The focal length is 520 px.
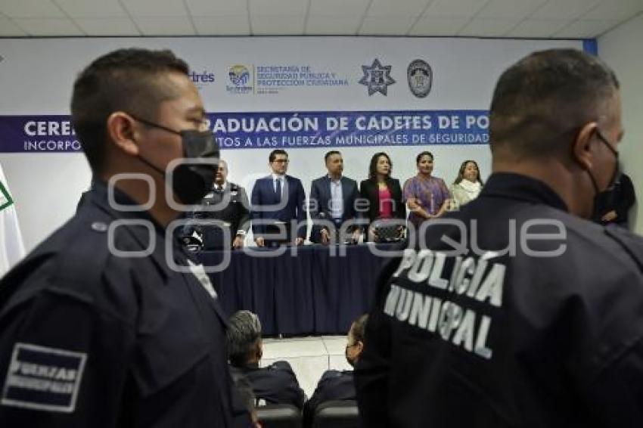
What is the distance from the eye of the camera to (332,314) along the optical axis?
4957 mm

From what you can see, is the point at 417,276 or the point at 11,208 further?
the point at 11,208

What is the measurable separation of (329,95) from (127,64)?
6156 mm

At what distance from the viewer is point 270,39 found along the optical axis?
6879 millimetres

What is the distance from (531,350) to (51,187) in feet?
23.2

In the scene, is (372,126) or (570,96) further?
(372,126)

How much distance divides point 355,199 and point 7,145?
451 cm

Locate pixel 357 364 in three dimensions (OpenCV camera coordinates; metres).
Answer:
(0.08, 0.33, 1.13)

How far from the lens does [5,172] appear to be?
654cm

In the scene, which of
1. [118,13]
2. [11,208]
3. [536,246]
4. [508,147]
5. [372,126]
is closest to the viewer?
[536,246]

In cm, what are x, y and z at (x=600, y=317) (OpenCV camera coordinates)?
(36, 13, 67)

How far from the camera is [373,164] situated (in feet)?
19.6

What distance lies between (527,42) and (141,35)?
5280 millimetres

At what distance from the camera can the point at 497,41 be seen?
7230 mm

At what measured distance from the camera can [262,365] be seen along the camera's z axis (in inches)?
164

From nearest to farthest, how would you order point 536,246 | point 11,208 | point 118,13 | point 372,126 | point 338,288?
point 536,246 → point 11,208 → point 338,288 → point 118,13 → point 372,126

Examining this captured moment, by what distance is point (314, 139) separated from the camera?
6980mm

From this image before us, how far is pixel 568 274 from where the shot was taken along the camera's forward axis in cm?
70

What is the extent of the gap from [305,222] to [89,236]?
16.6 ft

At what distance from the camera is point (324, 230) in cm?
543

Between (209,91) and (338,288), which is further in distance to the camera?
(209,91)

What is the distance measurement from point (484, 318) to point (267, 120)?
6393 mm

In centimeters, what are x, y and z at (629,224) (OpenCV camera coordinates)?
(413, 15, 693)
